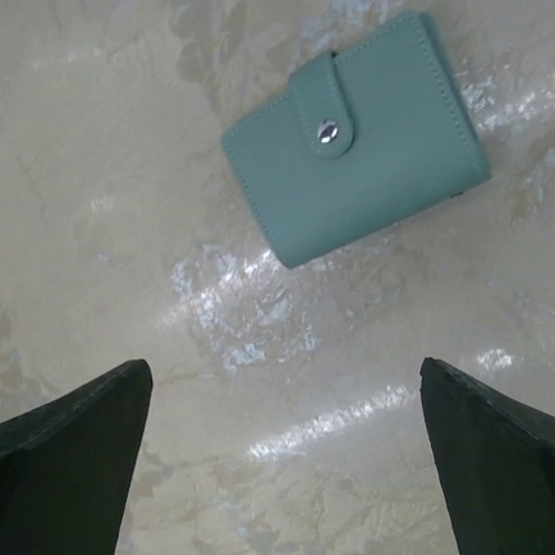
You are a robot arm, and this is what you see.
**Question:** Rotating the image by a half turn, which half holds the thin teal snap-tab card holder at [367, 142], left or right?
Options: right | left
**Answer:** left

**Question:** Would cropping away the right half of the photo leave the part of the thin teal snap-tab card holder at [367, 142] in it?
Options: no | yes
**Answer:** no

